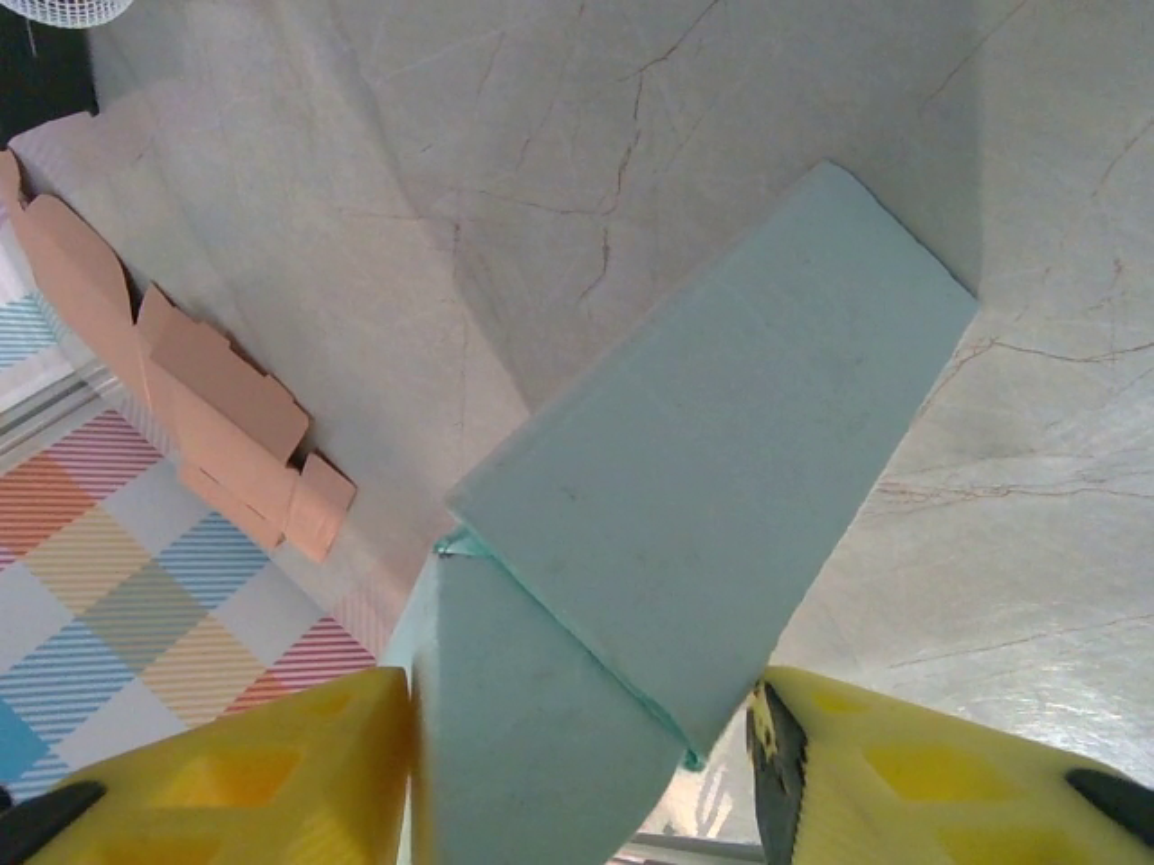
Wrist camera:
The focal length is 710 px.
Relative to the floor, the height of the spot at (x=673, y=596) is 9cm.
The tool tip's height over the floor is 10cm.
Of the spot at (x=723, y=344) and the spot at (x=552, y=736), the spot at (x=552, y=736) is higher.
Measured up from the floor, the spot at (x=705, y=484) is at 7cm.
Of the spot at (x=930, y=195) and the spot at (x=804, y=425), the spot at (x=930, y=195) is lower.
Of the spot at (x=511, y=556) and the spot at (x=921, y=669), the spot at (x=921, y=669) is lower.
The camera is 13cm above the floor.
